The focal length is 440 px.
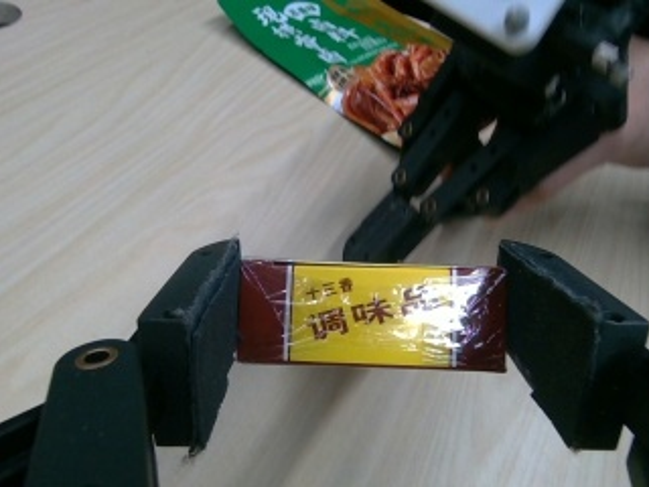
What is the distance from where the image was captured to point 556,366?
69 mm

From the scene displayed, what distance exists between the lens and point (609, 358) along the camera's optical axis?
0.061 meters

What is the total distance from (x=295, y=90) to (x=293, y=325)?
11.16 inches

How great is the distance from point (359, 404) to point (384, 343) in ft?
0.399

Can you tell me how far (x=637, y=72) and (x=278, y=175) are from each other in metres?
0.190

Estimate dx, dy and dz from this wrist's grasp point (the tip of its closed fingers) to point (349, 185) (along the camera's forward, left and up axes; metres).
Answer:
(0.164, -0.005, 0.044)

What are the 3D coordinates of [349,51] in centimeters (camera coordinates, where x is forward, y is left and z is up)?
(36.4, -2.1, 15.9)

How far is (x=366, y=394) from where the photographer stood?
7.72 inches

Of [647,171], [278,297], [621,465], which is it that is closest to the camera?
[278,297]

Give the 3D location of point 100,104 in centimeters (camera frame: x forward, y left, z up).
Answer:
(30.0, 15.2, 9.5)

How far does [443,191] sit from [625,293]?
14.3 centimetres

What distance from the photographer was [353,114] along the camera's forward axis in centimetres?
31.7

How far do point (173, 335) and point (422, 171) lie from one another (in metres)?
0.156

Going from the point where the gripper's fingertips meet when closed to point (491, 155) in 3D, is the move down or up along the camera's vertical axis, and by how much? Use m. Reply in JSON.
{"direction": "up", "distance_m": 0.044}

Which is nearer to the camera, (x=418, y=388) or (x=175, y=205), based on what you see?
(x=418, y=388)

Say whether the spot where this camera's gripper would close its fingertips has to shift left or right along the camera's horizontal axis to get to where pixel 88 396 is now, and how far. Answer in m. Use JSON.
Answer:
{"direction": "left", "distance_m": 0.041}

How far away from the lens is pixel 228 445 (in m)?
0.178

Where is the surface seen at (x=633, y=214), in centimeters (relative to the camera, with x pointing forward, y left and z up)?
(28.9, -20.7, 2.0)

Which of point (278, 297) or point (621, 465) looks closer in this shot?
point (278, 297)

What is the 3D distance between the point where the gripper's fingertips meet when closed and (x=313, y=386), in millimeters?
101

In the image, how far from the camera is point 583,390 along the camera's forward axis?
63 mm

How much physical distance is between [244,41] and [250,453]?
32.1 cm

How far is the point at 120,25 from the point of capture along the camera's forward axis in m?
0.365

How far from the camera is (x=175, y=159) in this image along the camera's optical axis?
27.5 centimetres

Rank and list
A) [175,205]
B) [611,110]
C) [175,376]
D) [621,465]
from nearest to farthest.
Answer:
[175,376], [611,110], [621,465], [175,205]

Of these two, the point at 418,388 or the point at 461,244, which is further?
the point at 461,244

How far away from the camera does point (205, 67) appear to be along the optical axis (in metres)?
0.340
